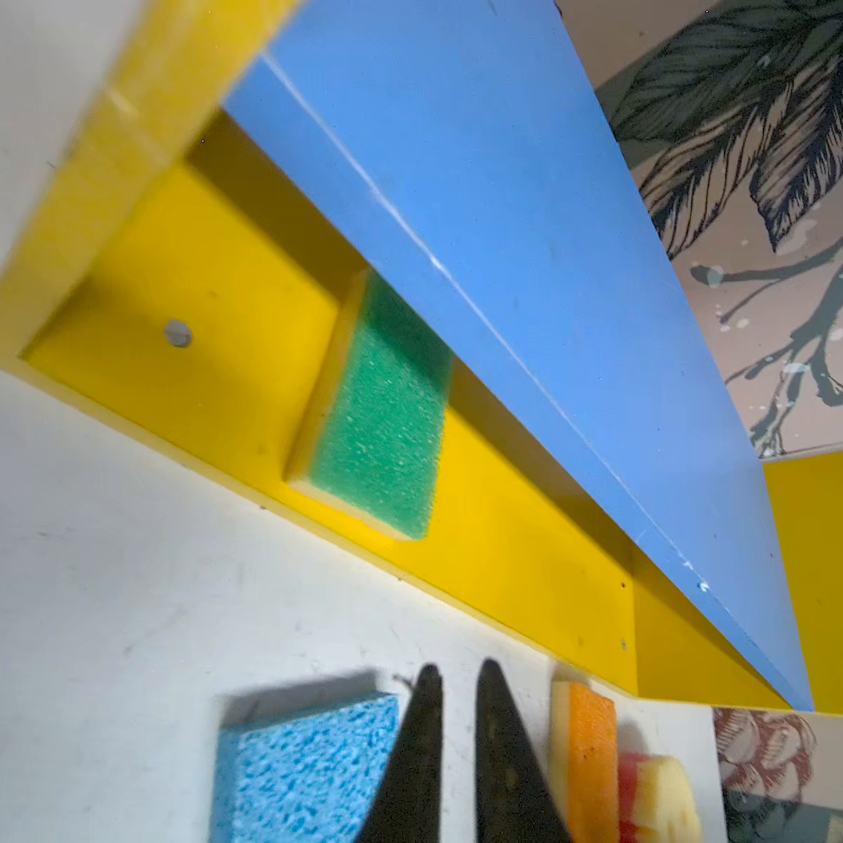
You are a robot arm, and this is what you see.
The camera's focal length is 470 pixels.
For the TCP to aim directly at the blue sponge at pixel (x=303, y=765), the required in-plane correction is six centimetres left and ten centimetres down.
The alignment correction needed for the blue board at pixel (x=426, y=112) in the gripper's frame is one centimetre left and ten centimetres up.
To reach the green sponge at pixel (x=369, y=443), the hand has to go left.
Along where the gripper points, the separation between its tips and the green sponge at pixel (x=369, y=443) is thirteen centimetres.
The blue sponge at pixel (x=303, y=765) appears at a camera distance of seventeen centimetres.
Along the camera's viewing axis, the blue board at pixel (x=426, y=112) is twelve centimetres out.
